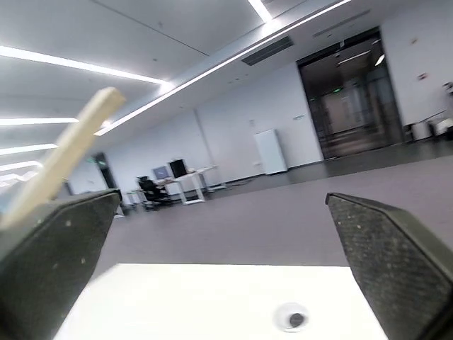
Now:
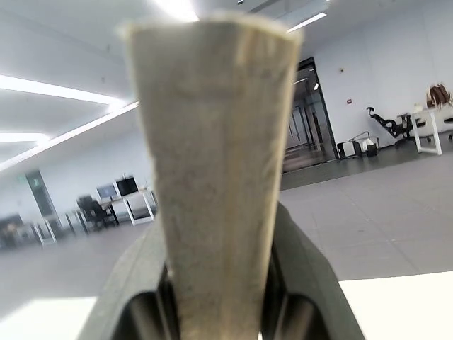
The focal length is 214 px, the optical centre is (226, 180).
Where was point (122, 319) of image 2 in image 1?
on the gripper
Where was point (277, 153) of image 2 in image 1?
moved
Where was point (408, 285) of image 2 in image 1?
out of view
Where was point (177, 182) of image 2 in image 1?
moved
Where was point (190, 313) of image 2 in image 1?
out of view
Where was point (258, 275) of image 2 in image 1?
out of view
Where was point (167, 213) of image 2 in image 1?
moved
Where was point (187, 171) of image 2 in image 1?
moved
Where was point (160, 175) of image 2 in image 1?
moved
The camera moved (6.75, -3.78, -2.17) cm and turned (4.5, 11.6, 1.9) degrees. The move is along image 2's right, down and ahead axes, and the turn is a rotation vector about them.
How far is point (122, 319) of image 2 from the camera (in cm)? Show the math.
Same point in image 1: it moves with the camera, so can't triangulate
Depth by eye ≈ 5.2 cm
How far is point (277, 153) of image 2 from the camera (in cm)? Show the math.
Same point in image 1: it moved, so can't triangulate
Depth by eye ≈ 5.6 cm
